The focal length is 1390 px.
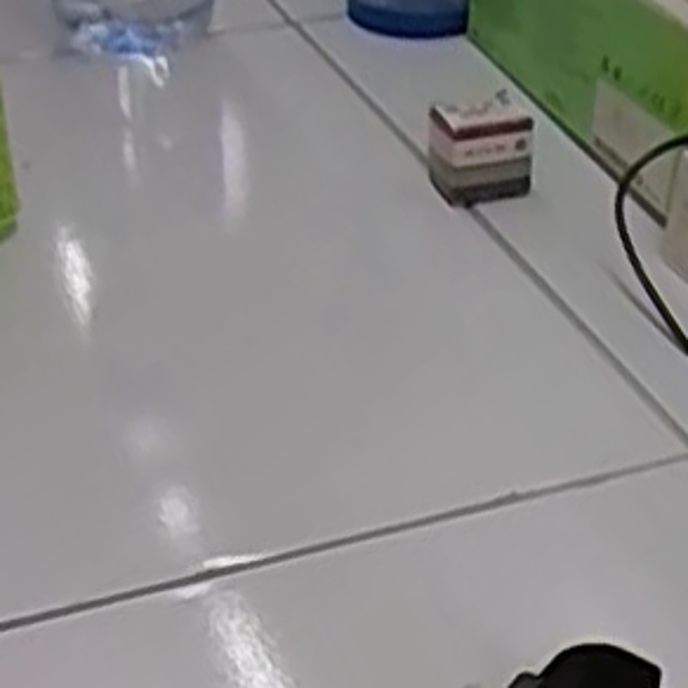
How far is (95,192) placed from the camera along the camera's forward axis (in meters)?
0.73

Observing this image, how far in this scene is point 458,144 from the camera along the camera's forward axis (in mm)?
581

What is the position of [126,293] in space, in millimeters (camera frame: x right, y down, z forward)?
(-125, -29, 806)

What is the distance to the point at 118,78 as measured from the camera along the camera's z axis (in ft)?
2.33

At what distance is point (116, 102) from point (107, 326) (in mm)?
150

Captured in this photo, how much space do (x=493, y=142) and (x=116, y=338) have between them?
323 millimetres

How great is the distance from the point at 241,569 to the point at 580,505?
0.11 metres

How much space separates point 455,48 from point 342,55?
0.244 feet

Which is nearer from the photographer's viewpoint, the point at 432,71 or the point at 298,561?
the point at 298,561

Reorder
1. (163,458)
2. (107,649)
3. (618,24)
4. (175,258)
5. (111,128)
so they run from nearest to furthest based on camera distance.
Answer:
1. (107,649)
2. (618,24)
3. (111,128)
4. (175,258)
5. (163,458)

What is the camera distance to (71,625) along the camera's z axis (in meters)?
0.39

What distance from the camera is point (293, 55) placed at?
774 mm

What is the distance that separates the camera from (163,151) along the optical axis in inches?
28.95

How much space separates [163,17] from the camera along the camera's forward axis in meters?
0.75

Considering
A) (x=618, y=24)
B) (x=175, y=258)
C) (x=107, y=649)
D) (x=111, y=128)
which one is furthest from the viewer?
(x=175, y=258)

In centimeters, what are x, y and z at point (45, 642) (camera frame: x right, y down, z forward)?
(-8.3, 8.3, 38.1)

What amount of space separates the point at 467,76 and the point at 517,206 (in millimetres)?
155

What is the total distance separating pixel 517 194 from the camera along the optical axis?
603 millimetres

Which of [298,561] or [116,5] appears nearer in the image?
[298,561]

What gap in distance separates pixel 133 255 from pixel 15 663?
0.43 metres

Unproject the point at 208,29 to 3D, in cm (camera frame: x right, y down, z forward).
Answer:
(-7.3, -16.8, 76.7)

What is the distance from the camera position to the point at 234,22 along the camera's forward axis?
2.476ft
